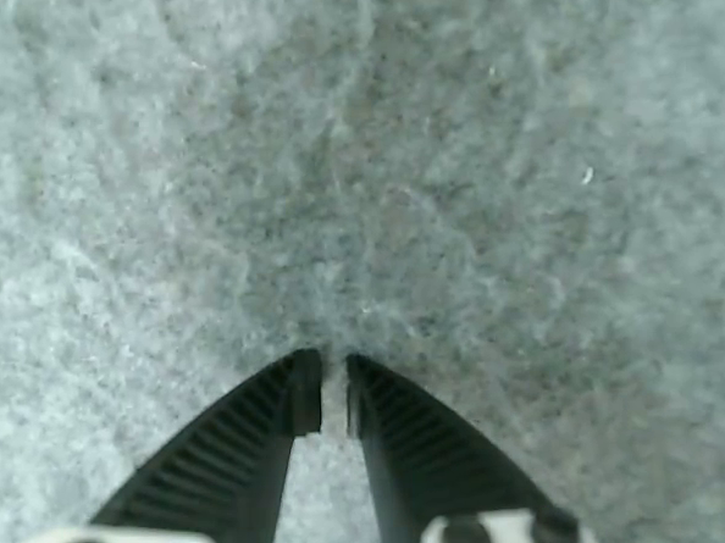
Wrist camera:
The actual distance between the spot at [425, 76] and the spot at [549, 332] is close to 0.062 m.
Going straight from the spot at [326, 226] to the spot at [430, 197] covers 0.023 m.
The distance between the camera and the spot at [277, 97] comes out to 0.115 m.
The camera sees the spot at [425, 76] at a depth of 0.113 m.
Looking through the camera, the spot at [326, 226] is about 0.121 m away.
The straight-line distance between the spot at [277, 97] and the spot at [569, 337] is 0.083 m.
